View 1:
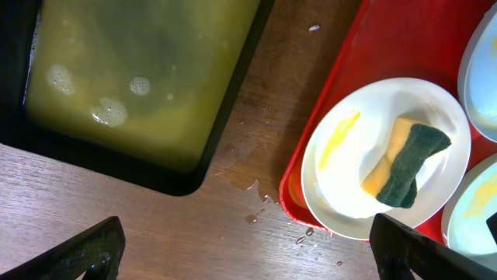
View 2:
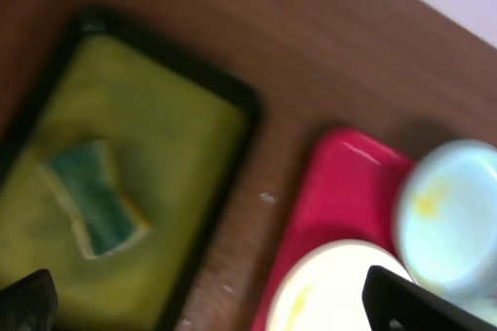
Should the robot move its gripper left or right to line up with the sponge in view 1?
Right.
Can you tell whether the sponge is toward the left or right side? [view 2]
Left.
